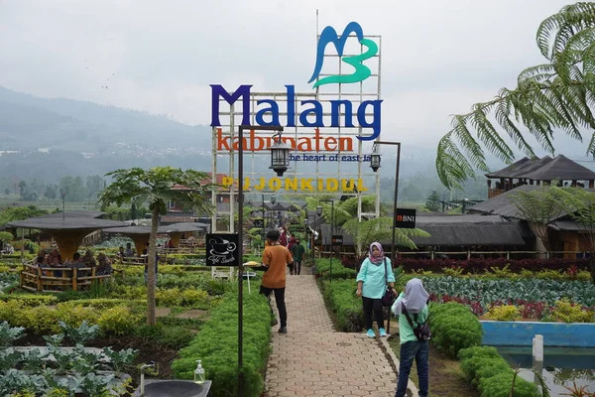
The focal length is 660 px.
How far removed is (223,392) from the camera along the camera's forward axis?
7656 mm

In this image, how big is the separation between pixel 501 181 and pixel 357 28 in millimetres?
26572

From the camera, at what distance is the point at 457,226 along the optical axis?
26.0m

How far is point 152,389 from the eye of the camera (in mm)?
6902

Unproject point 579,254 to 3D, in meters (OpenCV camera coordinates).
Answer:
(10.74, 2.13, 25.30)

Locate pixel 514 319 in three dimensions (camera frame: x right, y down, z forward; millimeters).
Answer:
(4480, 2491, 13734)

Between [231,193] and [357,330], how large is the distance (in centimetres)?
844

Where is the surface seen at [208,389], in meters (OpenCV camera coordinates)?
(-0.93, 1.99, 6.94)

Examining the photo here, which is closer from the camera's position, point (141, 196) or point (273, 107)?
point (141, 196)

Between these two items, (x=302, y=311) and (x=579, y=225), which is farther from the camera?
(x=579, y=225)

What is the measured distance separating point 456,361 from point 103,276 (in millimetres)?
9543

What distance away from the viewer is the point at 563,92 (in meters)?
5.52

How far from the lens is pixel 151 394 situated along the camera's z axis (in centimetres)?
679

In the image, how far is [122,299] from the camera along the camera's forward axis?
14.8m

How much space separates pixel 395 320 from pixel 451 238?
1256 centimetres

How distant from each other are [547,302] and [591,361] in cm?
482

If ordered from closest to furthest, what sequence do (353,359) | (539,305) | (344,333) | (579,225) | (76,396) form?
(76,396) < (353,359) < (344,333) < (539,305) < (579,225)

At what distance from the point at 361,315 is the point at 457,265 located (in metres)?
12.1

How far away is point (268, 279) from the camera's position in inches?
451

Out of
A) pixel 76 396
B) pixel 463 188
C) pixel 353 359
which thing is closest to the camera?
pixel 463 188

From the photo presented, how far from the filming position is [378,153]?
67.9ft

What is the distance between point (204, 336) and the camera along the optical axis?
9094 mm

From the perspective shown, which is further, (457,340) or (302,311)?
(302,311)
